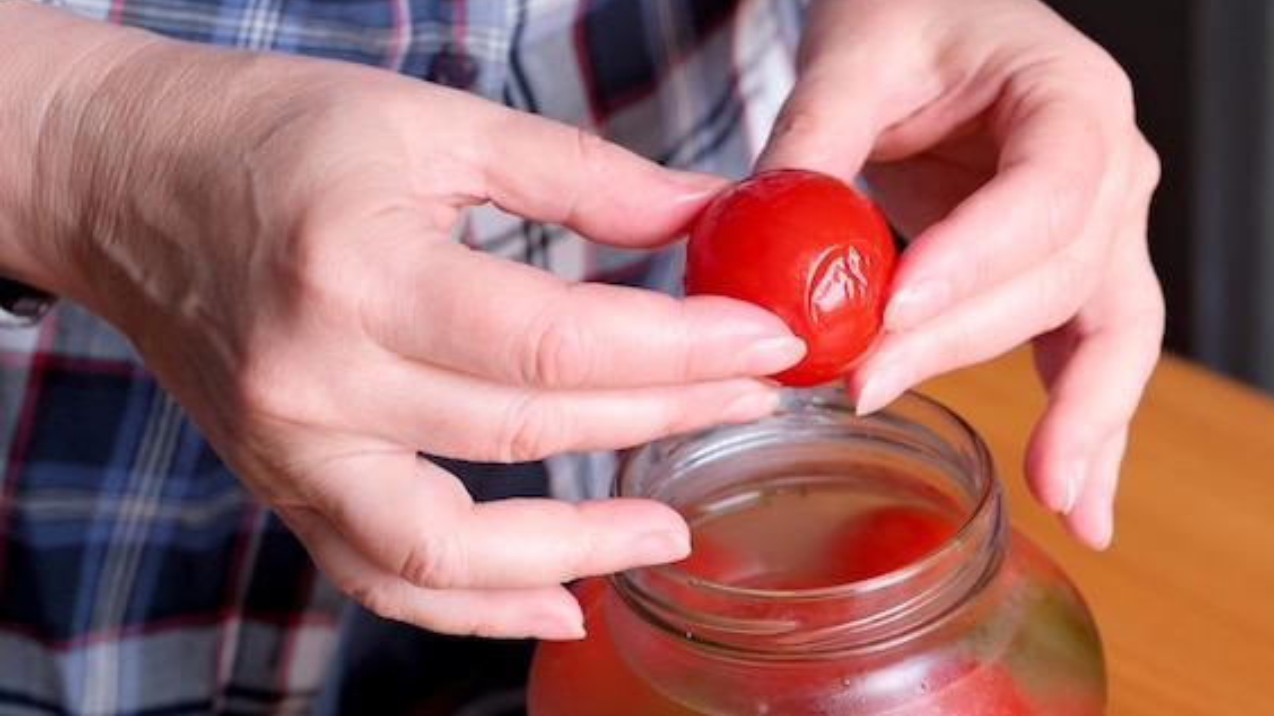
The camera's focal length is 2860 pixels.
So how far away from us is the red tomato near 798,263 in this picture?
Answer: Looking through the camera, the red tomato near 798,263 is about 57.1 cm away.
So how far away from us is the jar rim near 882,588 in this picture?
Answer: Looking through the camera, the jar rim near 882,588 is about 56.8 cm away.
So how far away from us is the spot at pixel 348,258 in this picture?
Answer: Looking through the camera, the spot at pixel 348,258 is about 55.2 cm away.
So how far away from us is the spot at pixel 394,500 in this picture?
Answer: Looking through the camera, the spot at pixel 394,500 is about 56.9 cm away.
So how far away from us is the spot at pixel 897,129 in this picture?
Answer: Looking through the camera, the spot at pixel 897,129 is about 66.4 cm away.
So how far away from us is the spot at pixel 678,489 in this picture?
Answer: Looking through the camera, the spot at pixel 678,489 is about 62.6 cm away.
